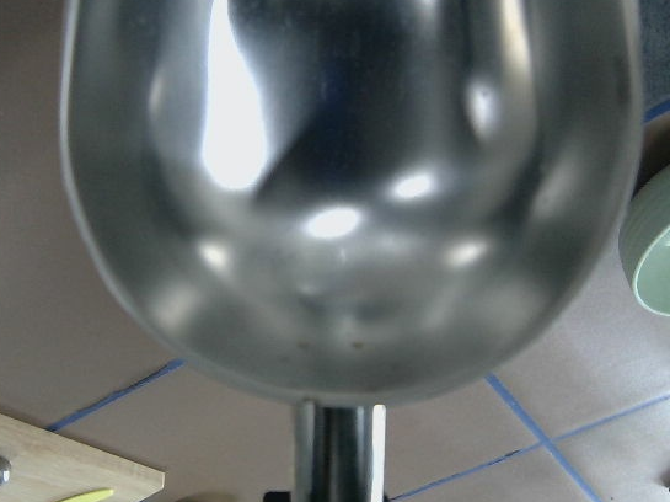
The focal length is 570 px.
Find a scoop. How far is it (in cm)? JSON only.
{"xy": [352, 139], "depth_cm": 12.6}
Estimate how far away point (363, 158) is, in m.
0.124
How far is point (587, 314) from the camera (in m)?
0.480
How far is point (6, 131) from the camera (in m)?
0.303
